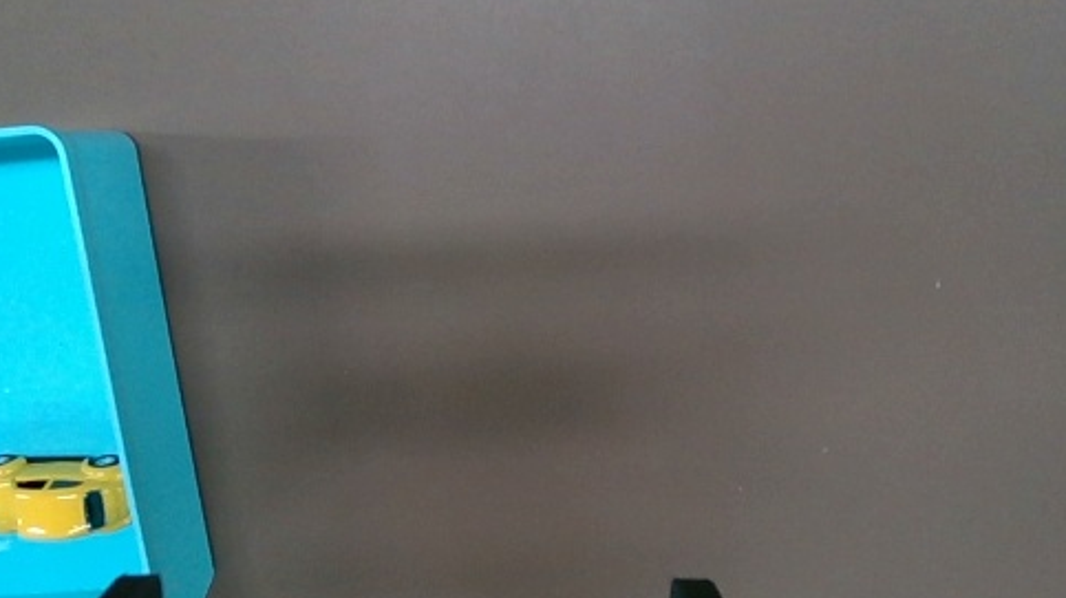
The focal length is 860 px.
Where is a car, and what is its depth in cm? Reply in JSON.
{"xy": [51, 499], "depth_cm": 51.4}
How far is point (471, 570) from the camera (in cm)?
56.1
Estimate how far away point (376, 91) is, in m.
0.490
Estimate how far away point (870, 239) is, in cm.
50.0
